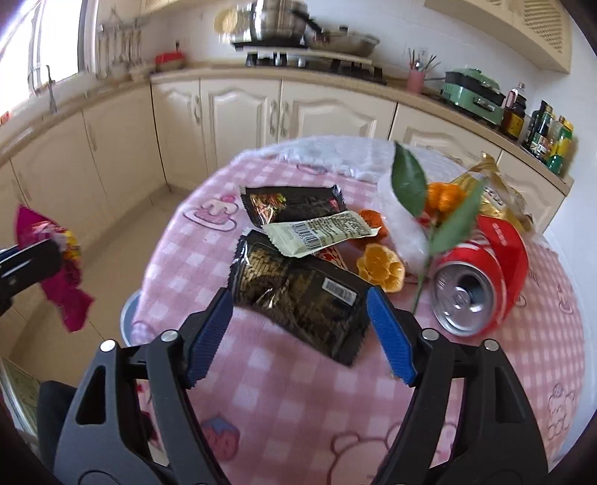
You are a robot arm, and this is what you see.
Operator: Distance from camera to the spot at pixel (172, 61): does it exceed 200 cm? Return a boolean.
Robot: false
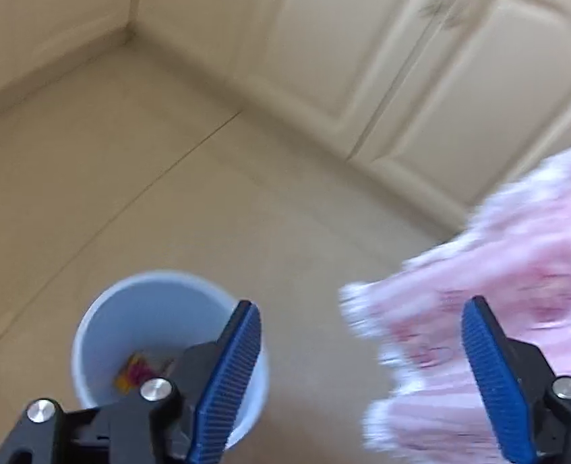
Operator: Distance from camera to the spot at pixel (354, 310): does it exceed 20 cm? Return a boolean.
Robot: true
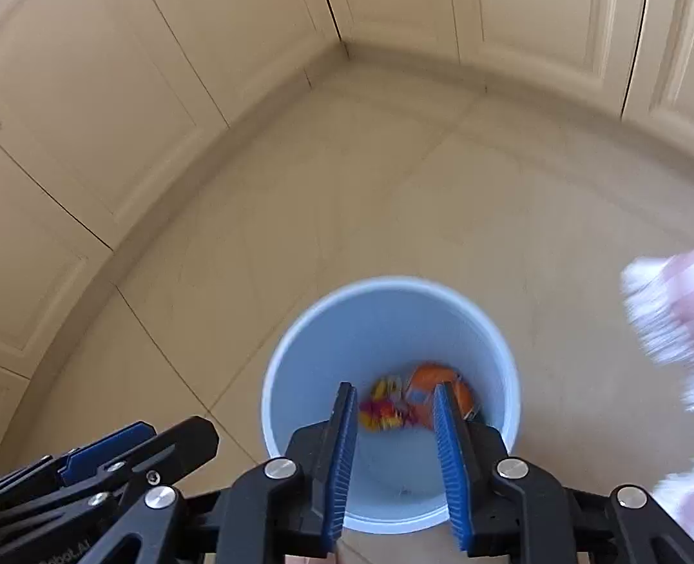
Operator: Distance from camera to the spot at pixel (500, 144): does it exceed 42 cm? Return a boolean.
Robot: true
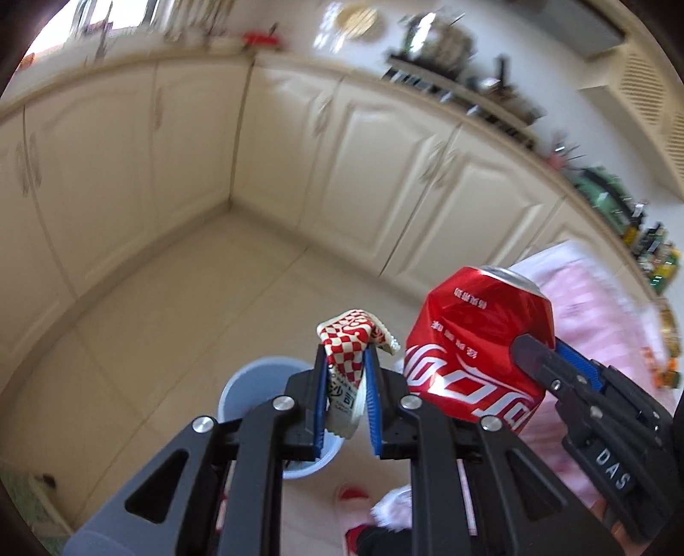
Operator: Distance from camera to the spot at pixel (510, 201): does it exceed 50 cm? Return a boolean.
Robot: true
